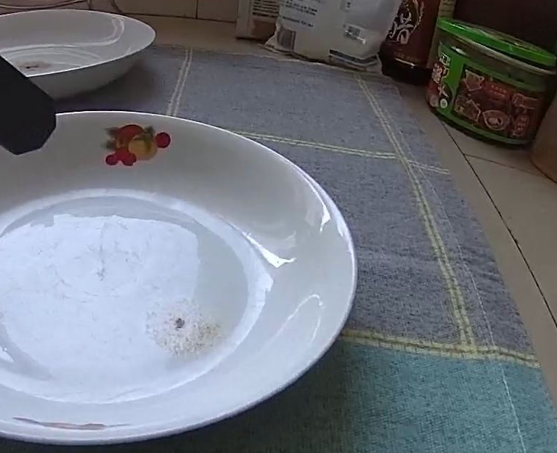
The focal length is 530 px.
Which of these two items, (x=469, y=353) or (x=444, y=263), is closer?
(x=469, y=353)

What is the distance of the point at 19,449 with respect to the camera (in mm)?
135

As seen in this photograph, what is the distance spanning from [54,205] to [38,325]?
73 millimetres

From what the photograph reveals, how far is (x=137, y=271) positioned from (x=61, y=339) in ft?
0.144

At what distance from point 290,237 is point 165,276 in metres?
0.051

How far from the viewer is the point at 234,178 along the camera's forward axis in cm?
24.1

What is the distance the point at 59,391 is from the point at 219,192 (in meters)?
0.119

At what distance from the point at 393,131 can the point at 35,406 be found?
1.002ft

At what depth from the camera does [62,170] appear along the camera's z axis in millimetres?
236

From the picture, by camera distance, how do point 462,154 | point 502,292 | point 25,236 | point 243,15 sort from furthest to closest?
point 243,15 > point 462,154 > point 502,292 > point 25,236

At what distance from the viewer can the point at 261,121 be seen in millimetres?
347

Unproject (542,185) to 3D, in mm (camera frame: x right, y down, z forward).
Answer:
(201, -39, 375)

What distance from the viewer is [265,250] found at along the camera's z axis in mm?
216

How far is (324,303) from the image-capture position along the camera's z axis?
0.174m

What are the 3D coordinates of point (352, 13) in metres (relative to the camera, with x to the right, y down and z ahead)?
(0.072, -0.187, 0.447)

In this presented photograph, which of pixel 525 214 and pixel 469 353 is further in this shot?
pixel 525 214

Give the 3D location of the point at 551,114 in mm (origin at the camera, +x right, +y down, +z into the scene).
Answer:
(221, -98, 389)

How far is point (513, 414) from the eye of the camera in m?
0.185

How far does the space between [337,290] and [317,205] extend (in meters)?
0.047

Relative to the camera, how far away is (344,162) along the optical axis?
32.0 centimetres

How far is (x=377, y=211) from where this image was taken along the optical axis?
0.283 m

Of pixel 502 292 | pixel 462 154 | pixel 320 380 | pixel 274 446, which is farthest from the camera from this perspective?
pixel 462 154
